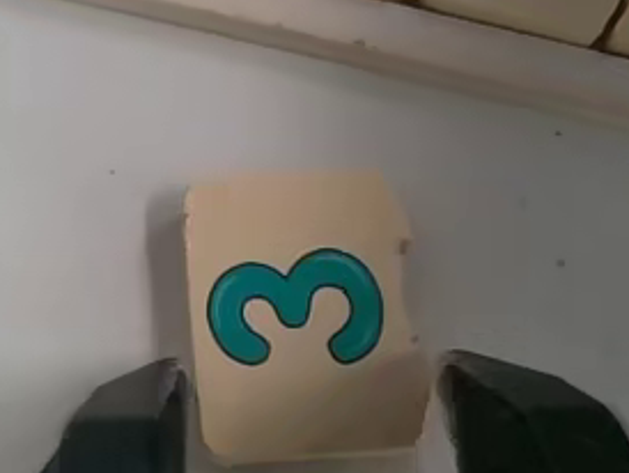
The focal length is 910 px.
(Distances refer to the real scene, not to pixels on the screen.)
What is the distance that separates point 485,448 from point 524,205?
0.04 meters

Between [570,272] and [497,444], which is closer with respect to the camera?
[497,444]

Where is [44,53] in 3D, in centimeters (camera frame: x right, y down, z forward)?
(-3.5, -2.4, 11.8)

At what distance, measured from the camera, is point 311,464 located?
0.342 ft

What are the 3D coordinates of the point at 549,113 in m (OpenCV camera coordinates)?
(0.032, -0.017, 0.127)

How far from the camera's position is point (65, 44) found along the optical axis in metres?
0.12

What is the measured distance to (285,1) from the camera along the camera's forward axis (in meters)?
0.12

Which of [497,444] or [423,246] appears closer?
[497,444]

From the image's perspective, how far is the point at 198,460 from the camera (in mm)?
103

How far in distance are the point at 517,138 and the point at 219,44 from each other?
0.04 meters

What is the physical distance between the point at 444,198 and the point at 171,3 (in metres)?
0.04

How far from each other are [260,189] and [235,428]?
0.03 metres

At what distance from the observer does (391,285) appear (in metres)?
0.11

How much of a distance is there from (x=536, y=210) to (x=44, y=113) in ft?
0.21

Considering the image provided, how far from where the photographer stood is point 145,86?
0.390ft

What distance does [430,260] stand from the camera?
117mm

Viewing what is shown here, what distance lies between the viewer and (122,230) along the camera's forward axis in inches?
4.37

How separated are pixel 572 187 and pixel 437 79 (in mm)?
23

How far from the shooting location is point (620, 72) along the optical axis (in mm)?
129

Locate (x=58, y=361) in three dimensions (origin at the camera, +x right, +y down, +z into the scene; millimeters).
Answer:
(-30, 15, 104)

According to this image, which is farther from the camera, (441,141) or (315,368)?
(441,141)
